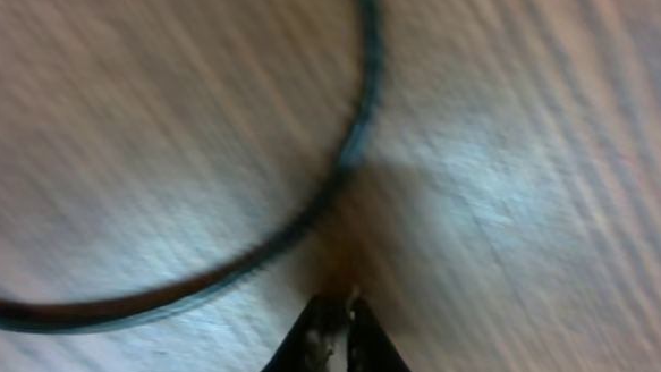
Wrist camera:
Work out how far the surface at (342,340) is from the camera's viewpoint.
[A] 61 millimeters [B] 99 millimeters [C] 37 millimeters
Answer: [B]
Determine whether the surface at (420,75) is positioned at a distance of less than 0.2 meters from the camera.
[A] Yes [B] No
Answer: [A]
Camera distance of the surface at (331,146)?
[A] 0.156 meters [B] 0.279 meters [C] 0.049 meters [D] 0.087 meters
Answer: [D]
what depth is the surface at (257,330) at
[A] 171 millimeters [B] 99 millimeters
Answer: [B]
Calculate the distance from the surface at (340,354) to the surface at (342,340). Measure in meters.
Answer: 0.004 meters
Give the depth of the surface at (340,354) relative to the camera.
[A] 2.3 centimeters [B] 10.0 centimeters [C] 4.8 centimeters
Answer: [B]
